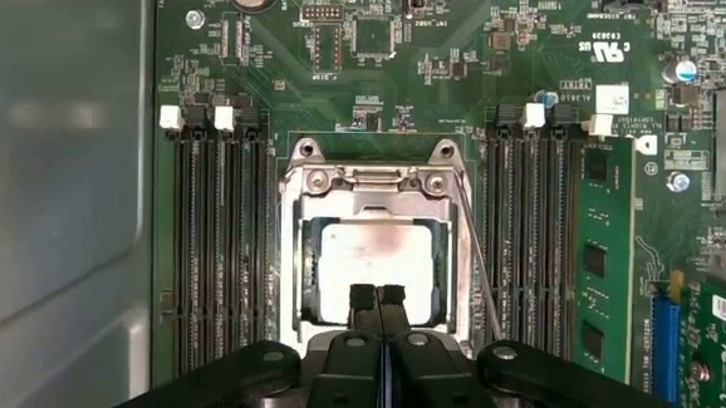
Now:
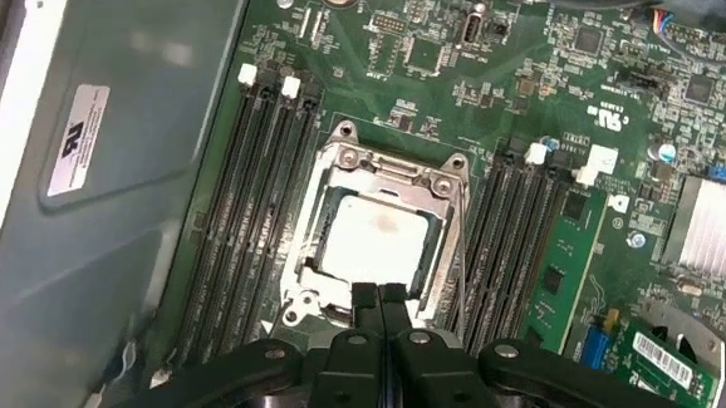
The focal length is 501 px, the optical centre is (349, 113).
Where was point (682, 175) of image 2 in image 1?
[710, 91]
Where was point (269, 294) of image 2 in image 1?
hidden
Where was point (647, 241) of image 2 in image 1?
[692, 180]
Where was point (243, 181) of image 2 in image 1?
[204, 241]
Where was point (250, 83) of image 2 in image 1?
[176, 126]
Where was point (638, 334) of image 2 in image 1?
[716, 298]
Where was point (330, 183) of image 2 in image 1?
[305, 216]
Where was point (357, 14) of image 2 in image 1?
[282, 12]
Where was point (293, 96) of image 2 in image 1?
[230, 127]
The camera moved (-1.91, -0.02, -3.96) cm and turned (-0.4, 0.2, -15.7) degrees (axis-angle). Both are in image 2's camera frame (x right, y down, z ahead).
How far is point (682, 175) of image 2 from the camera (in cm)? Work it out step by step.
Match in image 1: (710, 91)
Lens distortion: small
Corrected for the turn = (710, 91) rotated by (0.4, -0.2, 15.7) degrees = (700, 186)
Disparity in x = 700 - 682 = 18 px
Pixels from centre = 700 - 349 = 351 px
Depth = (focal length * move right - pixels from centre * move ahead) / disparity = (501 * (-1.91) - 351 * (-3.96)) / 18 = (-956.91 - (-1389.96)) / 18 = 433.05 / 18 = 24.1 cm
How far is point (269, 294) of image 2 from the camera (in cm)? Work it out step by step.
Match in image 1: hidden, so can't triangulate
Depth: about 24.0 cm
